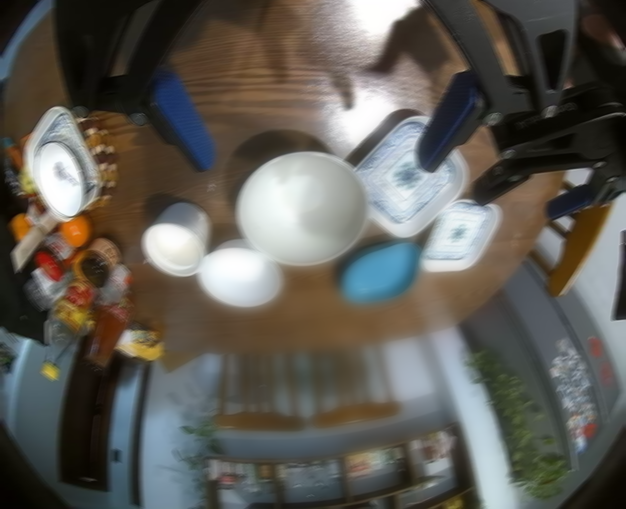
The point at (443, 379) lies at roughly 102.6 cm from the camera.
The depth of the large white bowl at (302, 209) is 29.3 cm.
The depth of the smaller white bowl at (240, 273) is 34.6 cm.
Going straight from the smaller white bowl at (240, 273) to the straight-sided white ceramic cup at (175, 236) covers 11.5 cm.
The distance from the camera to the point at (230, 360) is 115.7 cm.
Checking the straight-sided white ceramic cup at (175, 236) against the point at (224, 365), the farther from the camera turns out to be the point at (224, 365).
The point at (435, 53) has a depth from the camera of 18.6 cm.
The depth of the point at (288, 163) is 24.9 cm.
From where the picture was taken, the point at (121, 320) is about 30.5 cm away.
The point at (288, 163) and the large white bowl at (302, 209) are 6.4 cm apart.
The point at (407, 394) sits 108.0 cm from the camera.
